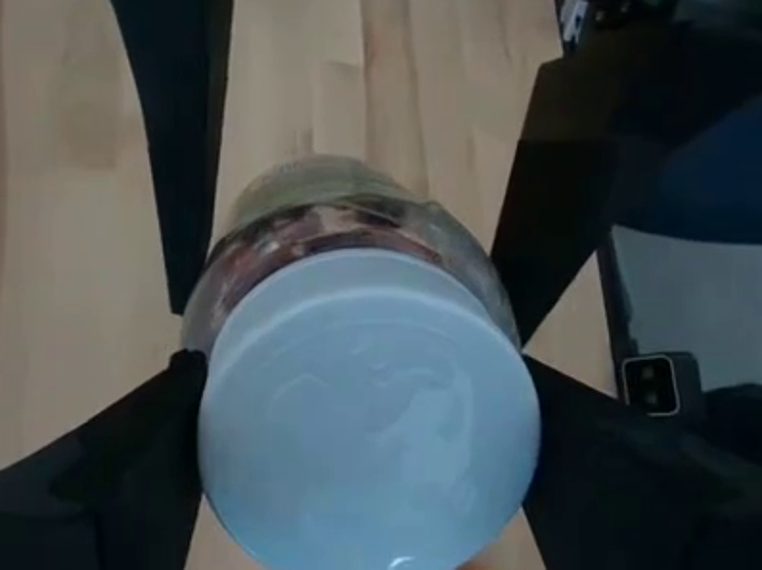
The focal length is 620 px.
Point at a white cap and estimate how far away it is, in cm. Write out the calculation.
Location: (372, 416)
Edge pixels: (200, 420), (538, 420)
Size in pixels = 538 - 200 = 338 px
True size: about 4.8 cm
Depth = focal length * true size / size in pixels = 620 * 4.8 / 338 = 8.8 cm
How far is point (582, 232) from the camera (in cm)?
12.2
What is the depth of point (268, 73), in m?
0.47
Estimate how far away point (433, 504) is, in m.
0.09
